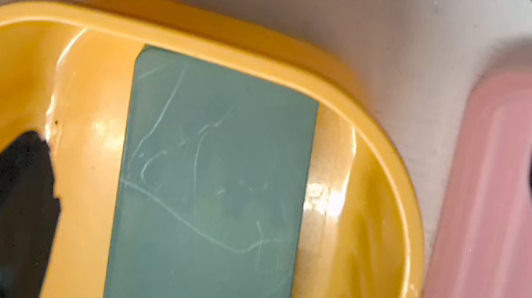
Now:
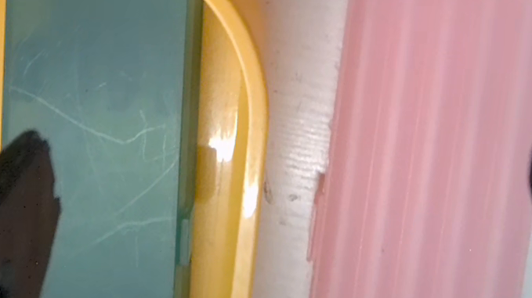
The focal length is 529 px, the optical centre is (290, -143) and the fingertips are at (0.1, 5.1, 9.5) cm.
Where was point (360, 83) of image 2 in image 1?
[473, 211]
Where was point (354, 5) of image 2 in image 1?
[469, 127]
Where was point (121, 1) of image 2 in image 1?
[250, 112]
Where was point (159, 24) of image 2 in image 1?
[285, 140]
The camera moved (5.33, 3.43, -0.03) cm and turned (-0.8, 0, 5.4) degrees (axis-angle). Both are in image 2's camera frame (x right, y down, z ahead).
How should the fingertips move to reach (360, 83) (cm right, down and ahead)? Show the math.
In image 1: (473, 211)
Lens distortion: small
With the camera's turn undone = (473, 211) rotated by (0.8, 0, -5.4) degrees = (503, 182)
Shift in x = 503 - 360 = 143 px
Pixels from centre = 503 - 290 = 213 px
Depth = (focal length * move right - pixels from centre * move ahead) / shift = (529 * 5.33 - 213 * (-0.03)) / 143 = (2819.57 - (-6.39)) / 143 = 2825.96 / 143 = 19.8 cm
Right of the camera ~ 2.6 cm
Down from the camera ~ 7.9 cm
Offset = (right, down, depth) - fingertips = (2.6, 7.9, 19.8) - (0.1, 5.1, 9.5) = (2.5, 2.8, 10.3) cm
Between the fingers? no
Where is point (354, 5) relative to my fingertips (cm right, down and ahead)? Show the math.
In image 1: (469, 127)
Lens distortion: small
With the camera's turn undone = (469, 127) rotated by (0.8, 0, -5.4) degrees = (492, 100)
Shift in x = 492 - 354 = 138 px
Pixels from centre = 492 - 290 = 202 px
Depth = (focal length * move right - pixels from centre * move ahead) / shift = (529 * 5.33 - 202 * (-0.03)) / 138 = (2819.57 - (-6.06)) / 138 = 2825.63 / 138 = 20.5 cm
Right of the camera ~ 2.5 cm
Down from the camera ~ 5.3 cm
Offset = (right, down, depth) - fingertips = (2.5, 5.3, 20.5) - (0.1, 5.1, 9.5) = (2.4, 0.2, 11.0) cm
Between the fingers? no
